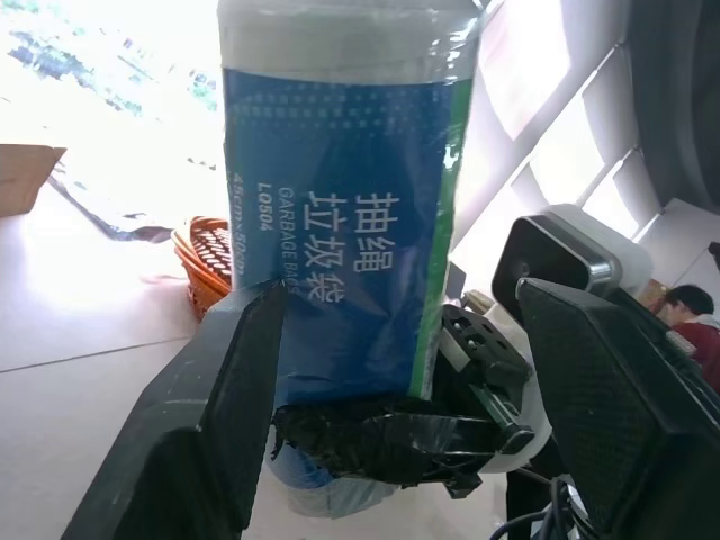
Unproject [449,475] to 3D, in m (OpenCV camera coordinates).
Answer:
(0.026, 0.060, 0.131)

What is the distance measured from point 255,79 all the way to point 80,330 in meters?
0.320

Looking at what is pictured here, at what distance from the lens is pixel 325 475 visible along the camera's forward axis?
0.386 ft

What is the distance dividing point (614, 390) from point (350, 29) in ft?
0.243

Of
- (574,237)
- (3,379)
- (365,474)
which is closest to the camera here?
(365,474)

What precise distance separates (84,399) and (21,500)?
2.85 inches

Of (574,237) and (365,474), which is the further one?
(574,237)

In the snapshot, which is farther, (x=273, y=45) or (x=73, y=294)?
(x=73, y=294)

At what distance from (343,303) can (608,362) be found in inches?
2.17

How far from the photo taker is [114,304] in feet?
1.236

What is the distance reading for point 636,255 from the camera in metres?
0.154

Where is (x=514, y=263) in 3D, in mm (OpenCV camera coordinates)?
(60, -3, 172)

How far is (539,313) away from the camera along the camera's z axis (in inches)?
3.70

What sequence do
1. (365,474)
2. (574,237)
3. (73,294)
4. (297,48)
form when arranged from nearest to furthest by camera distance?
(297,48), (365,474), (574,237), (73,294)

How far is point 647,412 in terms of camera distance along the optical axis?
0.059m

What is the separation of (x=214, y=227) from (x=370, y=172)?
418mm

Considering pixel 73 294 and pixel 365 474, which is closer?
pixel 365 474

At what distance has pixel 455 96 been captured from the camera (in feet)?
0.289

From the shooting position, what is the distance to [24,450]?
0.791 ft

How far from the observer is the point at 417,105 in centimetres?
8.5

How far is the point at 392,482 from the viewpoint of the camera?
0.389 ft

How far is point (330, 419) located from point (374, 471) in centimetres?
1.9

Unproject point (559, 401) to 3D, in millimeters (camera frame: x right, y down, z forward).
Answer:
(38, 25, 84)
